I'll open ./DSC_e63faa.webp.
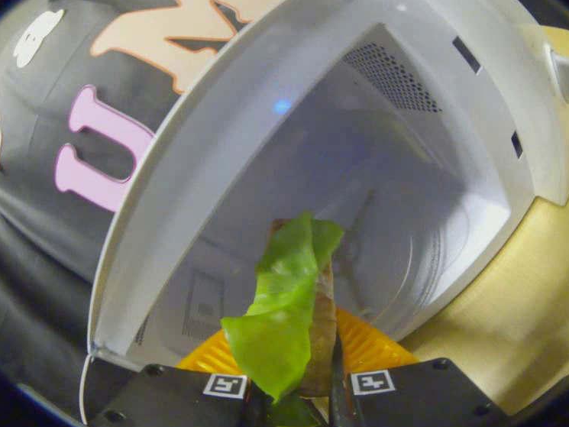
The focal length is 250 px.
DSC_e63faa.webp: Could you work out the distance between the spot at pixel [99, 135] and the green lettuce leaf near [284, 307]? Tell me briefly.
It's about 57.4 centimeters.
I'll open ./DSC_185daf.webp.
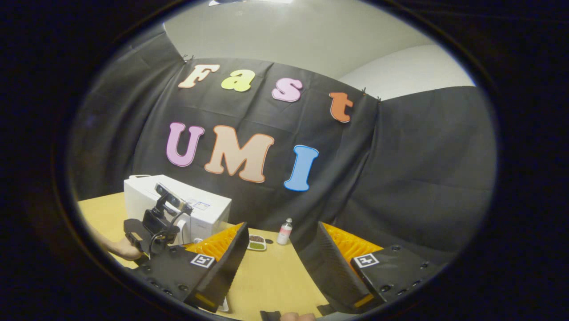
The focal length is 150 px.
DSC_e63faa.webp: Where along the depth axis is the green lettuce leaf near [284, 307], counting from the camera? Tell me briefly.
9.1 centimeters.
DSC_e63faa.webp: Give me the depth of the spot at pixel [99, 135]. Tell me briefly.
About 40.3 centimeters.
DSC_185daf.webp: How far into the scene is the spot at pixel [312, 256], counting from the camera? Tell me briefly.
Its depth is about 85.6 centimeters.
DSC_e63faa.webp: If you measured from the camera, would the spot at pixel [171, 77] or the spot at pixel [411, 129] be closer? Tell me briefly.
The spot at pixel [411, 129] is in front.
